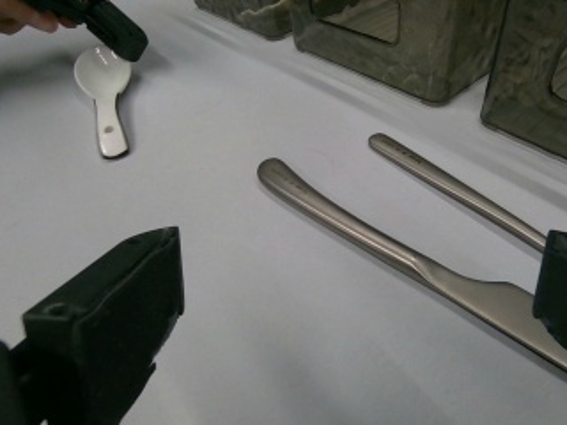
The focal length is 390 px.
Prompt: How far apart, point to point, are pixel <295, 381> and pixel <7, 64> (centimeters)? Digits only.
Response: 42.4

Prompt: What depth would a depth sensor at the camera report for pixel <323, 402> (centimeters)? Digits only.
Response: 13.3

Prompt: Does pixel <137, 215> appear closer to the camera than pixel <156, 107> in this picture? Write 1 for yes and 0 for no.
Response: 1

